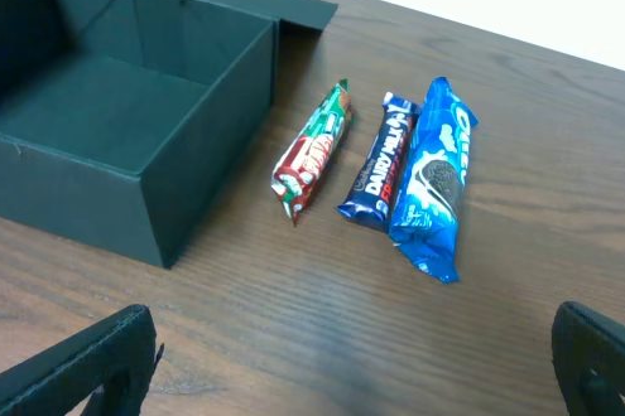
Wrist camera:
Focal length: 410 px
> If I put my fingers on the left side of the green-and-red packet at [302, 163], from the camera's view, are they between the green-and-red packet at [302, 163] and the Oreo packet at [433, 180]?
no
> From the viewpoint of someone standing in front of the camera but facing toward the lens, on which side, left or right, does the green-and-red packet at [302, 163] sit relative to the Oreo packet at [433, 180]?
right
